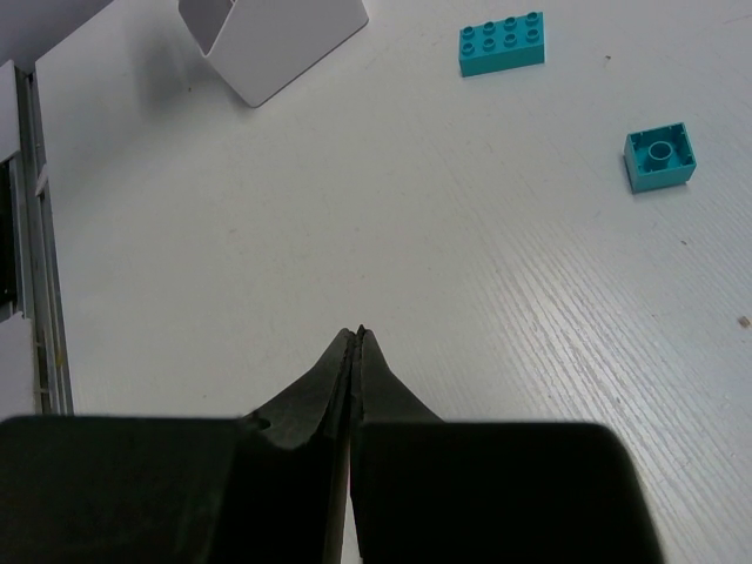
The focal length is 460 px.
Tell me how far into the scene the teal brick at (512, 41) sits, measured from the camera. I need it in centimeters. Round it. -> About 34 cm.
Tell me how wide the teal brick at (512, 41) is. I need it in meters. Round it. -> Approximately 0.04 m.
